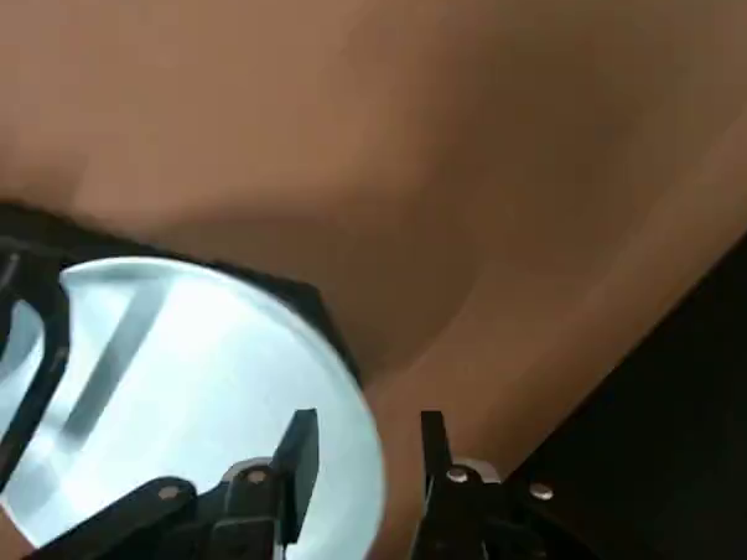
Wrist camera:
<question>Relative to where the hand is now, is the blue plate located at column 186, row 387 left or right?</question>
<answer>Left</answer>
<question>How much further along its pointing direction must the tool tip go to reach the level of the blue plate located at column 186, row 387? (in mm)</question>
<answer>Approx. 82mm</answer>
